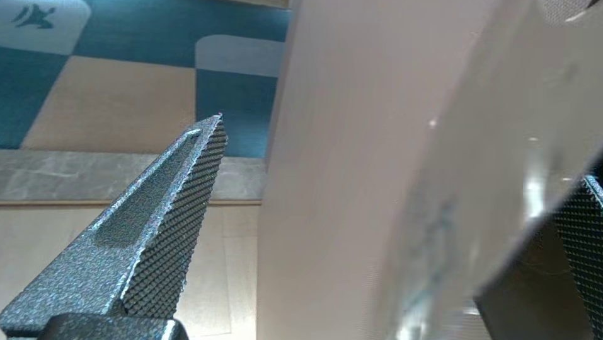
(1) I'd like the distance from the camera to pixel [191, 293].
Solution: 1.09 m
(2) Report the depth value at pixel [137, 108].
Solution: 1.71 m
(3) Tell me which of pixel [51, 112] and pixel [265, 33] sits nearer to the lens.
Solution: Pixel [51, 112]
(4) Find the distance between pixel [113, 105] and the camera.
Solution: 1.70 m
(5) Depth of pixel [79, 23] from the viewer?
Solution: 2.17 m
